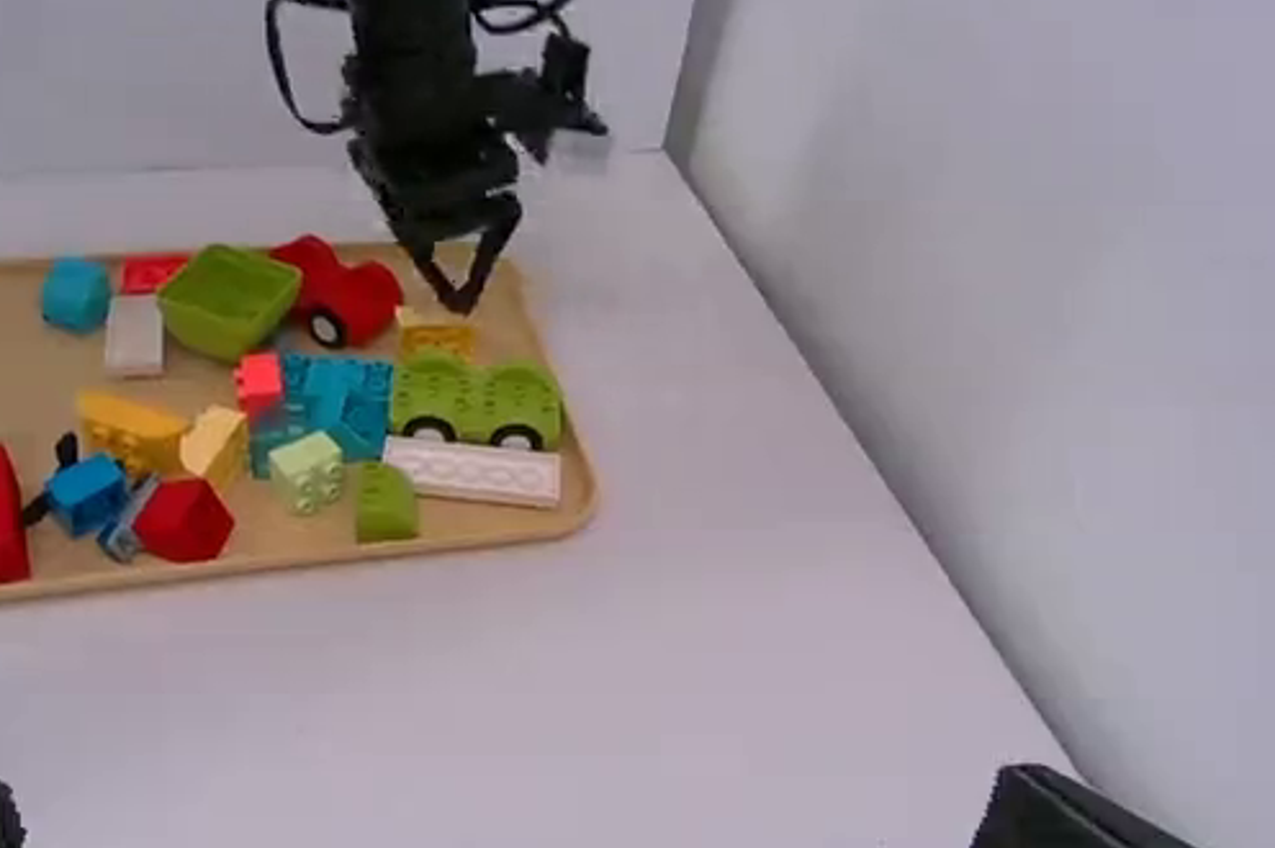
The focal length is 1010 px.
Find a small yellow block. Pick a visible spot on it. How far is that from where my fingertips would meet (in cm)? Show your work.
Where the fingertips would meet: at (506, 828), depth: about 9.5 cm
Small yellow block: at (219, 440), depth: about 51.0 cm
Ahead = object depth - fingertip depth = 51.0 - 9.5 = 41.5 cm
Right of the fingertips: about -14.2 cm
Down from the fingertips: about -4.4 cm
Total distance = sqrt(ahead^2 + right^2 + down^2) = sqrt(41.5^2 + (-14.2)^2 + (-4.4)^2) = 44.1 cm
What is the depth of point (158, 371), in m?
0.578
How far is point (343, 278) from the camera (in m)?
0.617
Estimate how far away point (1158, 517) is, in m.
0.441
